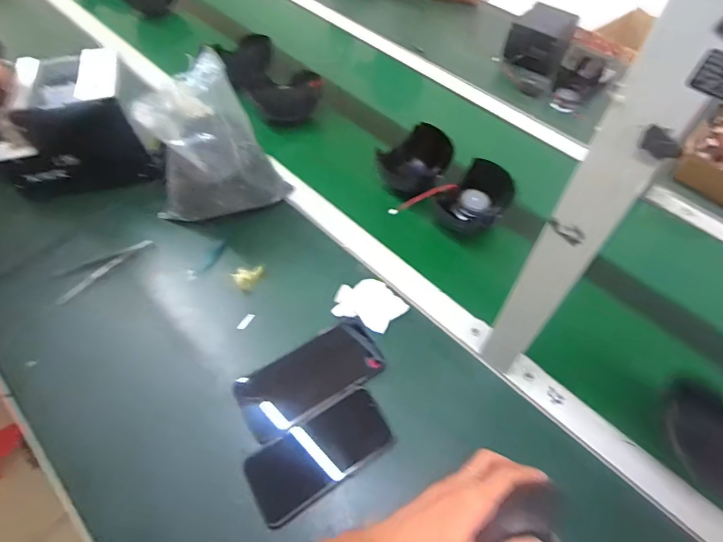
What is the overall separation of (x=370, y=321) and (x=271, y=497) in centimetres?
21.3

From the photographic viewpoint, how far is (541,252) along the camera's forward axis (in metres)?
0.329

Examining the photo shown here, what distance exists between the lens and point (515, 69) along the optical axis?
0.918m

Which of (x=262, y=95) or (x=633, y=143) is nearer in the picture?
(x=633, y=143)

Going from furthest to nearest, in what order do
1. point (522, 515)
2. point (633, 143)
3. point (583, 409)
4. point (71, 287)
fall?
point (71, 287), point (583, 409), point (522, 515), point (633, 143)

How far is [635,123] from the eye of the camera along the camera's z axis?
0.703ft

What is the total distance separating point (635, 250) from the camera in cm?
69.1

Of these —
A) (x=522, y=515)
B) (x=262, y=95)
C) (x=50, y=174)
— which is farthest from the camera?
(x=262, y=95)

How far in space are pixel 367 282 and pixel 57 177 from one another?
0.468 meters

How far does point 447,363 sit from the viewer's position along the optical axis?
0.520m

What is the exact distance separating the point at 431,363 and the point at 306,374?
15.3cm

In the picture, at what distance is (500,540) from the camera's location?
0.315m

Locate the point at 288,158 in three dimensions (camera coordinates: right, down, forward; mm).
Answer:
(-133, -215, 803)

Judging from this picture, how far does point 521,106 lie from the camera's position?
94.4 cm

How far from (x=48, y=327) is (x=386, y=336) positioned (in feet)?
1.323

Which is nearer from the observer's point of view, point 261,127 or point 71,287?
point 71,287

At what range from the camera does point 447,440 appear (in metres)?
0.509

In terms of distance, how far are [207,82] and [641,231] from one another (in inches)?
28.05

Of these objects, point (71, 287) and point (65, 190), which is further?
point (65, 190)

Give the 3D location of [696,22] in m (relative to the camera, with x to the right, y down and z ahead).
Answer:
(0.156, -0.115, 0.171)

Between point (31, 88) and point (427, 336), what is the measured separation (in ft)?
1.988

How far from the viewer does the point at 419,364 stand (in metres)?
0.516

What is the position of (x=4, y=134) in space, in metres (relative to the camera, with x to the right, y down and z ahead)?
(-0.470, -0.183, 0.609)
